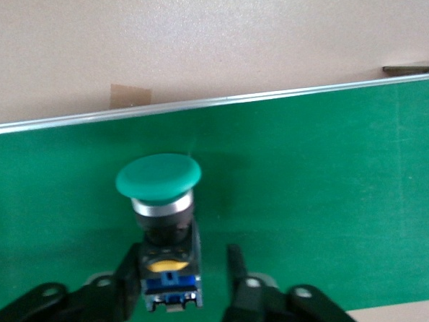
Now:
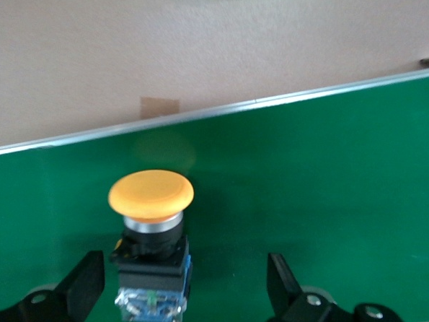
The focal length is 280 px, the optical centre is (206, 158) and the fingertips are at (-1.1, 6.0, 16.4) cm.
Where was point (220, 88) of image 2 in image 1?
[194, 80]
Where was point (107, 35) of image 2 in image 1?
[77, 16]
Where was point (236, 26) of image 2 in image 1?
[212, 18]
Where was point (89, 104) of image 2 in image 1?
[55, 87]
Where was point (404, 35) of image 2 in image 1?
[371, 42]
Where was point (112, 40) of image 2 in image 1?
[83, 22]
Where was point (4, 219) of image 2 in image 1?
out of view
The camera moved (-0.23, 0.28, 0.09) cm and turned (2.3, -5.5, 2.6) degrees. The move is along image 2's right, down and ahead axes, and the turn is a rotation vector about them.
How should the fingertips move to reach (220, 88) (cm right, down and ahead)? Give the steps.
In image 1: (194, 80)
Lens distortion: small
With the camera's turn undone = (194, 80) rotated by (-2.3, 5.5, -2.6) degrees = (218, 92)
Disparity in y = 92 - 88 = 4 px, too small to triangulate
Estimated depth: about 20.1 cm
Right of the camera = (x - centre x) * depth / focal length = (220 - 206) * 20.1 / 280 = 1.0 cm
Down from the camera = (y - centre y) * depth / focal length = (88 - 158) * 20.1 / 280 = -5.0 cm
From the fingertips = (right, down, depth) - fingertips = (1.0, -5.0, 20.1) - (-1.1, 6.0, 16.4) = (2.1, -11.0, 3.7) cm
Would the fingertips close on that exact spot? no
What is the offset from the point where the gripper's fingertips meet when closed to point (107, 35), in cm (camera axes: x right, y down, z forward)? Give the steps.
In image 1: (77, 16)
Lens distortion: small
With the camera's turn undone = (77, 16) rotated by (-2.3, 5.5, -2.6) degrees = (105, 40)
Disparity in y = 40 - 35 = 5 px, too small to triangulate
Estimated depth: about 19.3 cm
Right of the camera = (x - centre x) * depth / focal length = (107 - 206) * 19.3 / 280 = -6.8 cm
Down from the camera = (y - centre y) * depth / focal length = (35 - 158) * 19.3 / 280 = -8.5 cm
From the fingertips = (right, down, depth) - fingertips = (-6.8, -8.5, 19.3) - (-1.1, 6.0, 16.4) = (-5.7, -14.5, 2.9) cm
Would the fingertips close on that exact spot? no
